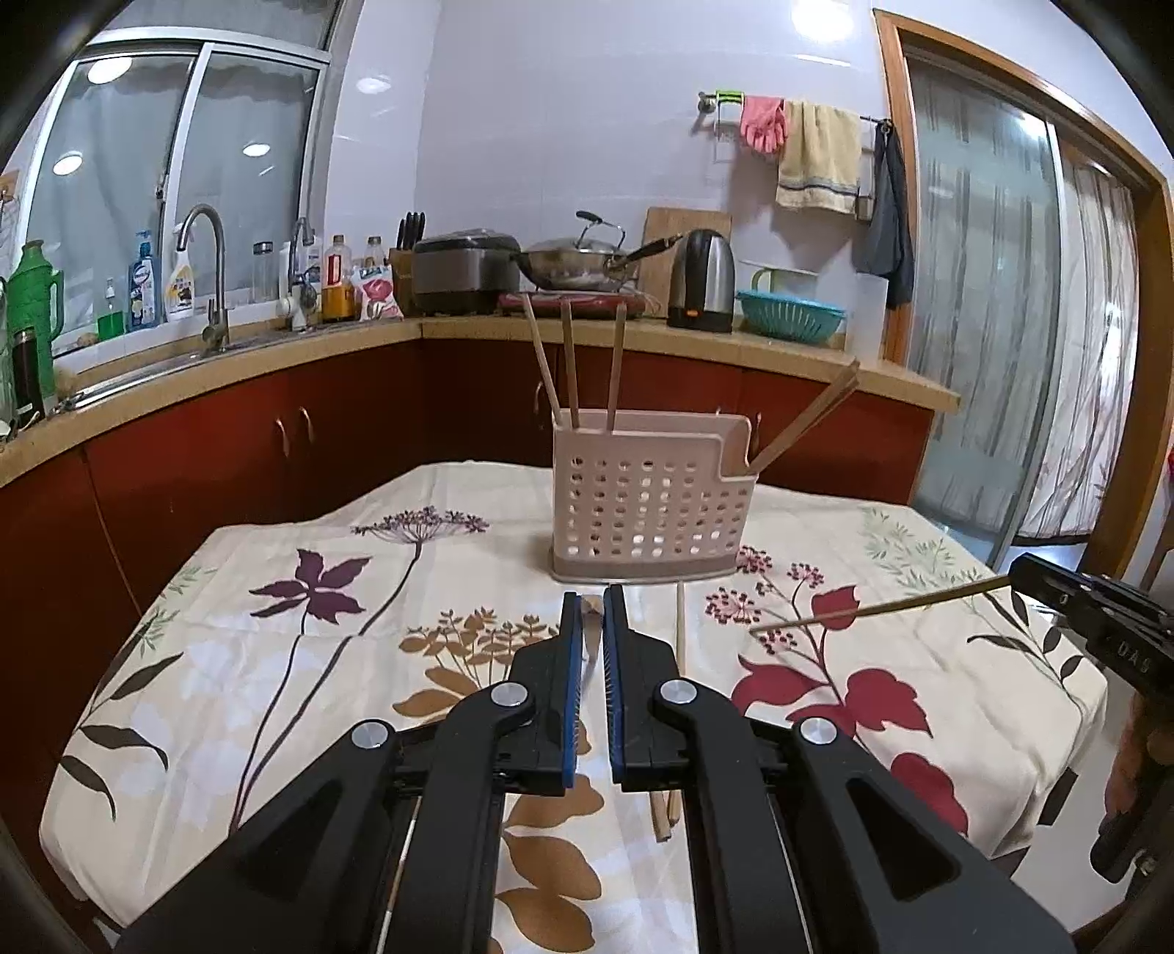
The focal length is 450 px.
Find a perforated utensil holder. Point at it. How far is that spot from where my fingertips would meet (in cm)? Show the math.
Where the fingertips would meet: pixel (589, 611), depth ≈ 13.1 cm
Perforated utensil holder: pixel (646, 508), depth ≈ 38.1 cm
Forward = object depth - fingertip depth = 38.1 - 13.1 = 25.0 cm
Right of the fingertips ≈ 4.8 cm
Down from the fingertips ≈ -2.3 cm
Straight-line distance = √(forward² + right² + down²) = √(25.0² + 4.8² + (-2.3)²) = 25.6 cm
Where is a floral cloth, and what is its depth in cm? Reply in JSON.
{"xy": [397, 604], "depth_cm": 36.0}
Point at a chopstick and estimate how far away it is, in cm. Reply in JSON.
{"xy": [845, 382], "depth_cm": 31.5}
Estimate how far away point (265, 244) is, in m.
0.930
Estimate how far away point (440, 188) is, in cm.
134.8
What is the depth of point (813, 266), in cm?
105.5
